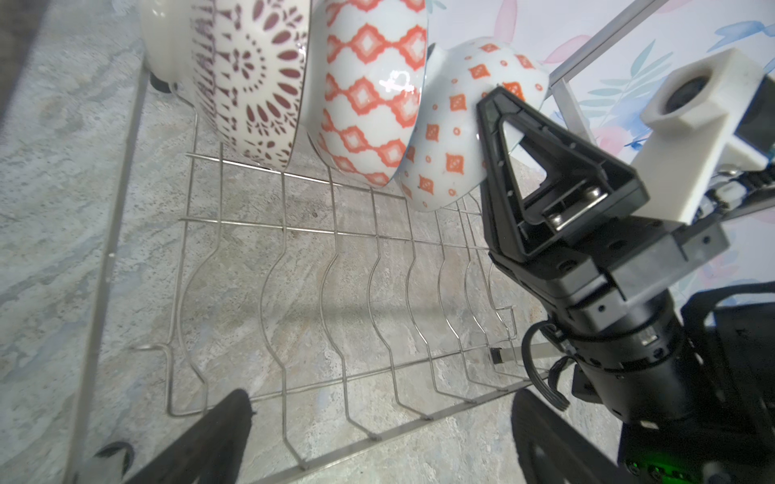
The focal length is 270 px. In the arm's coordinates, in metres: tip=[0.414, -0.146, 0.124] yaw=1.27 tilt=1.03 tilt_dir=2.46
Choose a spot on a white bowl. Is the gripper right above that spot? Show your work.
White bowl: pixel (442, 168)
Where the gripper would land: (289, 399)
Offset right in the image ≈ 0.040 m
Offset up in the image ≈ 0.111 m
Image right, in the arm's axes = (cos(yaw), sin(yaw)) = (cos(1.27), sin(1.27)) = (0.296, 0.955)
Image up, in the arm's axes = (-sin(yaw), cos(yaw)) = (-0.955, 0.296)
Move = offset right · image right + offset up · image up = 0.040 · (0.296, 0.955) + 0.111 · (-0.955, 0.296) = (-0.094, 0.071) m
Goal = tip + move = (0.414, -0.146) + (-0.094, 0.071) = (0.320, -0.075) m
Distance to move = √((-0.094)² + 0.071²) = 0.118 m
Lined up (within 0.02 m)? 0.118 ≥ 0.02, so no
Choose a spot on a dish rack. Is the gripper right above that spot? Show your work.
Dish rack: pixel (437, 378)
Where the gripper would land: (289, 399)
Offset right in the image ≈ 0.134 m
Offset up in the image ≈ 0.012 m
Image right, in the arm's axes = (cos(yaw), sin(yaw)) = (cos(1.27), sin(1.27)) = (0.296, 0.955)
Image up, in the arm's axes = (-sin(yaw), cos(yaw)) = (-0.955, 0.296)
Move = offset right · image right + offset up · image up = 0.134 · (0.296, 0.955) + 0.012 · (-0.955, 0.296) = (0.028, 0.132) m
Goal = tip + move = (0.414, -0.146) + (0.028, 0.132) = (0.442, -0.014) m
Distance to move = √(0.028² + 0.132²) = 0.135 m
Lined up (within 0.02 m)? 0.135 ≥ 0.02, so no
